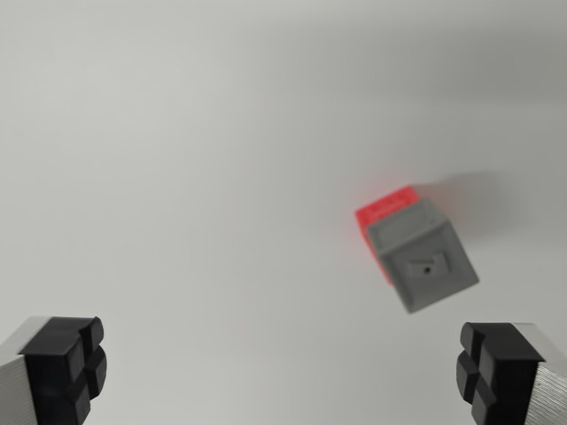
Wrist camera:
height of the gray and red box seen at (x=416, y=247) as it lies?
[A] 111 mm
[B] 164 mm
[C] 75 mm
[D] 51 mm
A
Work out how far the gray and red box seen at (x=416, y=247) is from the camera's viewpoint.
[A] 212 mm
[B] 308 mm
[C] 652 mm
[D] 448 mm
B
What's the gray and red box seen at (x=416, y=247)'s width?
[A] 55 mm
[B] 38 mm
A
